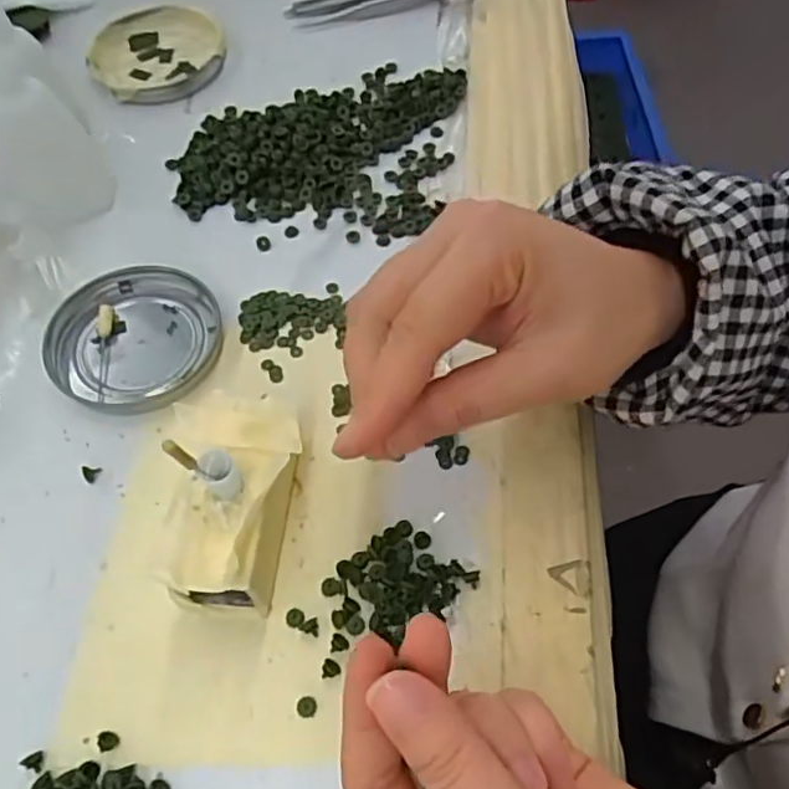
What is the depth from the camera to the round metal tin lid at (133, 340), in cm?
33.2
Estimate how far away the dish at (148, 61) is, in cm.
43.6
